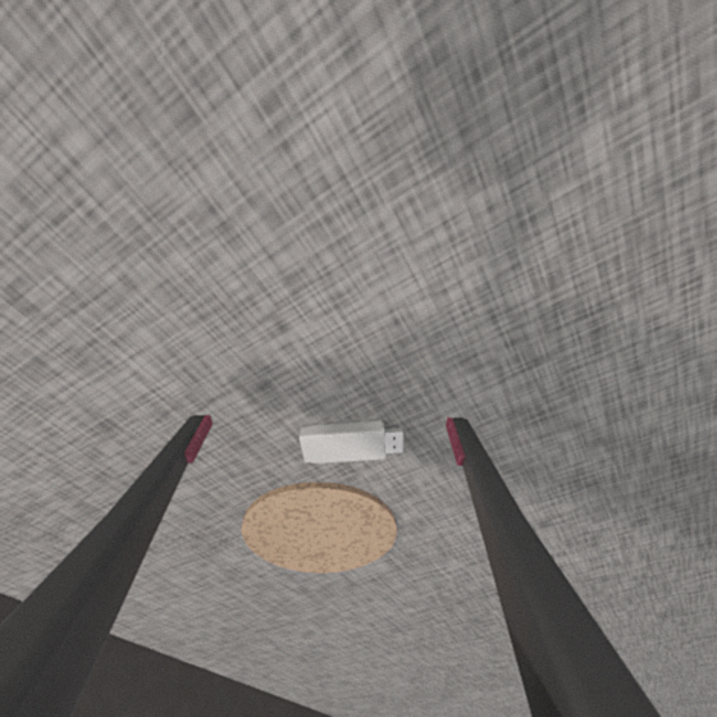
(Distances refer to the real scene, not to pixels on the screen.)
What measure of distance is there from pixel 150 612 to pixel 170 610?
0.059 ft

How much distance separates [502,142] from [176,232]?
0.107 metres

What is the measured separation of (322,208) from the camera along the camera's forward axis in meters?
0.113

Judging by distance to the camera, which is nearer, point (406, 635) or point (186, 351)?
point (186, 351)

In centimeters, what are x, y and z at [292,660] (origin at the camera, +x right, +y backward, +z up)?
(-6.6, -34.9, -30.0)

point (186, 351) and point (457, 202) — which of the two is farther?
point (186, 351)

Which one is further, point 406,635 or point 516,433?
point 406,635

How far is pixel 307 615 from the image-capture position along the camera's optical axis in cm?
29.0

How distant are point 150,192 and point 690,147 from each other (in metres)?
0.166

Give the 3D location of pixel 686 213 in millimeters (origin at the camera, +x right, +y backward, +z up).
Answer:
(109, -116, 48)

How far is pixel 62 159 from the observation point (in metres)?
0.104

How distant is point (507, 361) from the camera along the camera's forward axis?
149mm

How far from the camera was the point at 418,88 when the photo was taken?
9.7cm

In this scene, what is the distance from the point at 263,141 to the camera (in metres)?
0.103

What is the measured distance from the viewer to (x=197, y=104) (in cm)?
9.7

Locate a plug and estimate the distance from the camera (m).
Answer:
[350, 442], 0.164 m

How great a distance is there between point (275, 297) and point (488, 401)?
0.344ft

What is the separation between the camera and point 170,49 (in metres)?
0.091

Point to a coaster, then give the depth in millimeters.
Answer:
(319, 526), 209 millimeters
